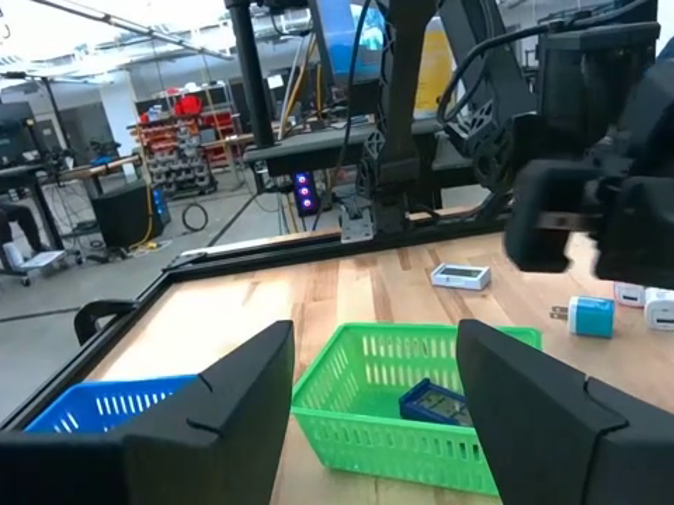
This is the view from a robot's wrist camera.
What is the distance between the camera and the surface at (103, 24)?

424 centimeters

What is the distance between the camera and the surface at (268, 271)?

69 centimeters

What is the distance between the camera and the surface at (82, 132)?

450 centimeters

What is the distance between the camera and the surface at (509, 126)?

35 centimeters

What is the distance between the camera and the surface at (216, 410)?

6 centimeters

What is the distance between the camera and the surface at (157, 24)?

433 centimeters

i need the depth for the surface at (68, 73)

432 centimeters

